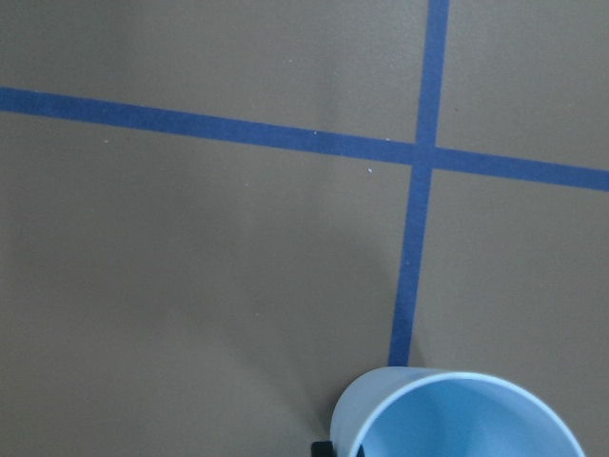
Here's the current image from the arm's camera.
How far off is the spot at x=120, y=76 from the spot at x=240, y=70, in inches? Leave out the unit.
2.2

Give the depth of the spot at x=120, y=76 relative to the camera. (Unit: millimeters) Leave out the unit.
205

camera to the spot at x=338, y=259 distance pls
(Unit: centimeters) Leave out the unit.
22.4

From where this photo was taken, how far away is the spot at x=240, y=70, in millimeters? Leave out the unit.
214

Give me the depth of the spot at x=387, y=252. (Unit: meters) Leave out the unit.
0.228

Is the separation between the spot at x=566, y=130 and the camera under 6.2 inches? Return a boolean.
False

